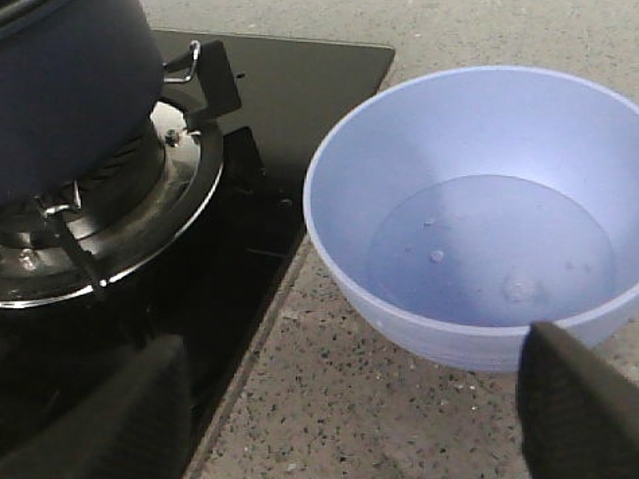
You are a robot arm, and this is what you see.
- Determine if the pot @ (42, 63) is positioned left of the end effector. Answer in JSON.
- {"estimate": true}
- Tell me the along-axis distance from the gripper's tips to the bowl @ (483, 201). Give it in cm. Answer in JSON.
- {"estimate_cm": 20.1}
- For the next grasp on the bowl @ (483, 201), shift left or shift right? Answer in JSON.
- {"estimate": "right"}
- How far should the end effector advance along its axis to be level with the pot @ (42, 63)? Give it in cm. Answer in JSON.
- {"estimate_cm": 17.2}
